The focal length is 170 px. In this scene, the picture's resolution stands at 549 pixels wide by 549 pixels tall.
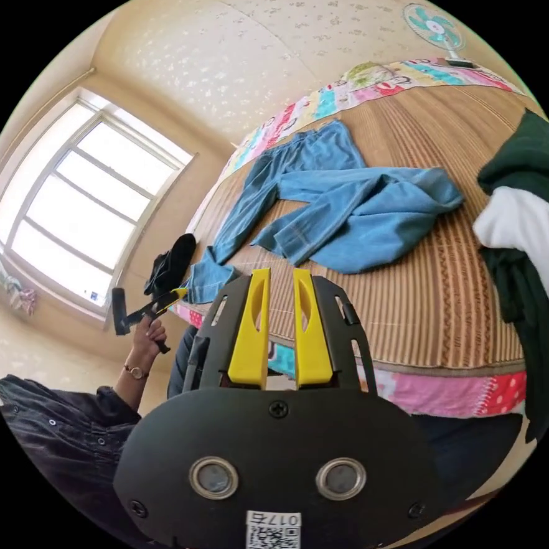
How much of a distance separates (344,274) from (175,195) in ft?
5.891

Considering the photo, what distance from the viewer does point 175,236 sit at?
1.500 m

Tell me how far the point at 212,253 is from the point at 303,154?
1.414 ft

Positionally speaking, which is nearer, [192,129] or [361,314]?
[361,314]

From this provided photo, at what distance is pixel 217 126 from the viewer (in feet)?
4.573

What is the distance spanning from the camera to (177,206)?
58.60 inches

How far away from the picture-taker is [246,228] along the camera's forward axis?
17.93 inches

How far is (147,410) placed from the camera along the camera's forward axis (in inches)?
31.64

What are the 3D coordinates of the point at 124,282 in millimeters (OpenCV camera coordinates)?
(-1299, 63, 1194)

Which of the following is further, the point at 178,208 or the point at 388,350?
the point at 178,208

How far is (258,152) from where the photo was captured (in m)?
0.893

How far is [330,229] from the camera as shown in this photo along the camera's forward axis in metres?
0.286

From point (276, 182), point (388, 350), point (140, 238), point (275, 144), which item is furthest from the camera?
point (140, 238)

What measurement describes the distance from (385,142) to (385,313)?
1.263 feet

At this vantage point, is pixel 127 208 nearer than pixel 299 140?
No

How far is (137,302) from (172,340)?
1.670 ft

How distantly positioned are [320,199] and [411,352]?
0.290 m

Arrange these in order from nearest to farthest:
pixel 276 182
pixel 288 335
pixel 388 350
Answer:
pixel 388 350, pixel 288 335, pixel 276 182

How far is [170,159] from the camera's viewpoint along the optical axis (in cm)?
152.2

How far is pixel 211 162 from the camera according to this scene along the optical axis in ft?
5.494

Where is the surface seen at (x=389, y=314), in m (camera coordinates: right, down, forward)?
(0.146, 0.050, 0.189)

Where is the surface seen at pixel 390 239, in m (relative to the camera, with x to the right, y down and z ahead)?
(0.157, -0.047, 0.204)

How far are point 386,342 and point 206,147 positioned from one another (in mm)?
2293
